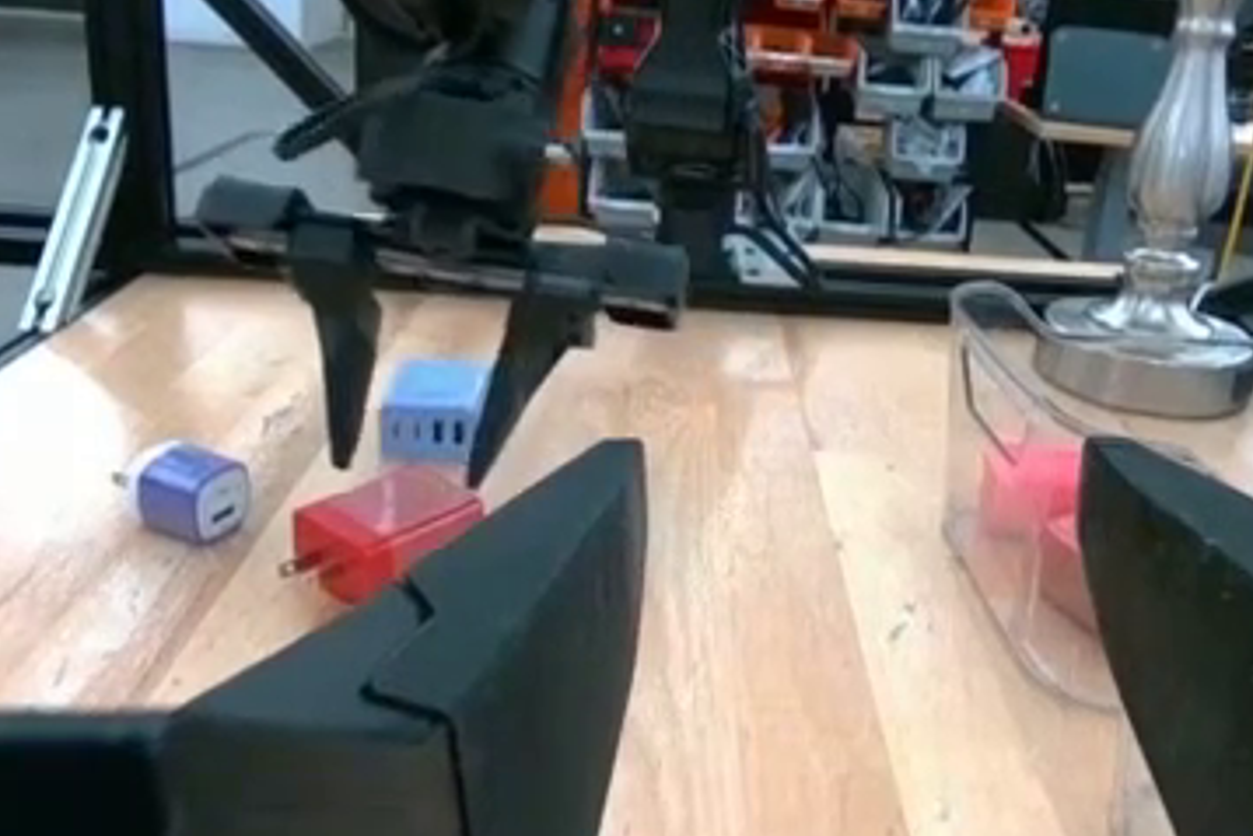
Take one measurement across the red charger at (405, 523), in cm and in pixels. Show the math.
Actual size ≈ 7.2 cm
Endpoints: (289, 572), (473, 495)
Apparent size = √((473 − 289)² + (572 − 495)²) = 199 px
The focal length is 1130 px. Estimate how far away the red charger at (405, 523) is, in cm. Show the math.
Distance from the camera = focal length × actual size / apparent size = 1130 × 7.2 / 199 = 40.9 cm
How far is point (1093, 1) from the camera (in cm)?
223.4
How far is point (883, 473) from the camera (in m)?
0.552
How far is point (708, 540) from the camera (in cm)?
47.7
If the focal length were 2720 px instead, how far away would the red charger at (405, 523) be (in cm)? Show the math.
Distance from the camera = focal length × actual size / apparent size = 2720 × 7.2 / 199 = 98.4 cm
